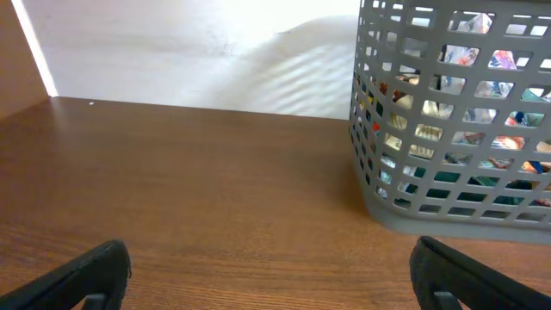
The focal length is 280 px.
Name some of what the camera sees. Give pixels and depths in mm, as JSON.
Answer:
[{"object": "white wall", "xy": [198, 60], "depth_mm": 577}]

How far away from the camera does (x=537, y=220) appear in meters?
0.302

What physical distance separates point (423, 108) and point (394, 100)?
0.105 ft

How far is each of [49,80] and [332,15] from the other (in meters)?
0.633

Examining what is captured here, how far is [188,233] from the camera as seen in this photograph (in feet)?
1.049

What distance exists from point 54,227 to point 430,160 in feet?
1.339

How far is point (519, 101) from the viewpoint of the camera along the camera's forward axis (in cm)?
21.4

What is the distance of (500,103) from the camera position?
21.8 cm

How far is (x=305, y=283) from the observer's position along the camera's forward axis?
0.275 metres

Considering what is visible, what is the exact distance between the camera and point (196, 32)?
0.548 meters

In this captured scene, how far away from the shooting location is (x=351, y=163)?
18.44 inches

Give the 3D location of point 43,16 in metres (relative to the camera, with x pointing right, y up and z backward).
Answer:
(-0.469, 0.279, -0.557)

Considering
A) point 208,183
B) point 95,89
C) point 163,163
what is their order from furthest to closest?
point 95,89 > point 163,163 > point 208,183

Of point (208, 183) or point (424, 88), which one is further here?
point (208, 183)

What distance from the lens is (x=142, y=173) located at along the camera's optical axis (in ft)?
1.346

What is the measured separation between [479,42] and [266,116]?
443mm

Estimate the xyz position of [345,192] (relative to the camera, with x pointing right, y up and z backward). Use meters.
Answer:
(0.099, -0.053, -0.400)

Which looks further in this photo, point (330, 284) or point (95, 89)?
point (95, 89)
